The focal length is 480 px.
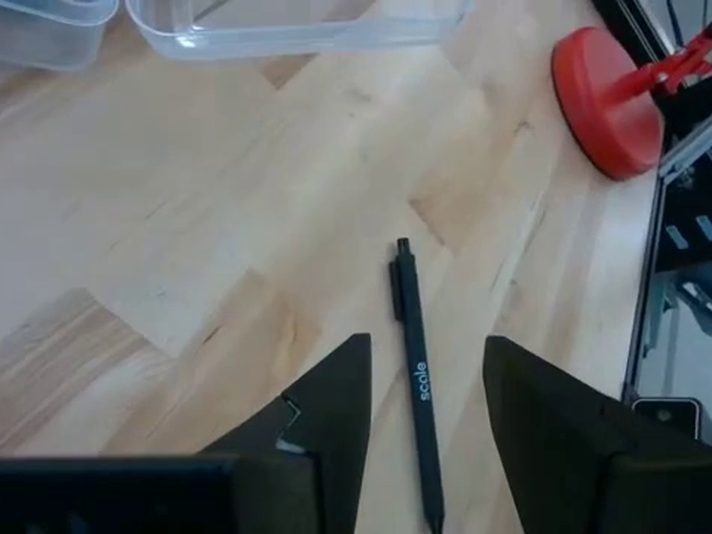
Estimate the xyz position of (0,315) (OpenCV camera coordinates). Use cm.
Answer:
(-10.7, 1.5, 15.1)

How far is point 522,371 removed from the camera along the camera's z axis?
0.272ft

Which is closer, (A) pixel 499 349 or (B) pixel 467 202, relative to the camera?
(A) pixel 499 349

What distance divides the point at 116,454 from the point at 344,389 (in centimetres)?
12.3

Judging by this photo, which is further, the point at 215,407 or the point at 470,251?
the point at 470,251

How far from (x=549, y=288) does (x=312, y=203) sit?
188 millimetres

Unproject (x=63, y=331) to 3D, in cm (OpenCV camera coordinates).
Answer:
(-9.4, 2.1, 15.9)

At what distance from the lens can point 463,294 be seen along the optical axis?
0.272 metres

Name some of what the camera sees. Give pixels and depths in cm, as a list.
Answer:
- loose black pen [416,377]: 23.0 cm

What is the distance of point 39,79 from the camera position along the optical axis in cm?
17.4

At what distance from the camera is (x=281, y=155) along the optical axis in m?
0.224

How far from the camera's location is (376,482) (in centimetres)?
20.8

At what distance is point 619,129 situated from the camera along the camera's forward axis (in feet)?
1.321

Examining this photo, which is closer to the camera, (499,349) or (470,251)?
(499,349)

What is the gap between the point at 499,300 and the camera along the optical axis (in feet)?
0.947

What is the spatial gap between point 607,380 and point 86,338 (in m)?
0.330

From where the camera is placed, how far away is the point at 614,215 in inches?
16.28
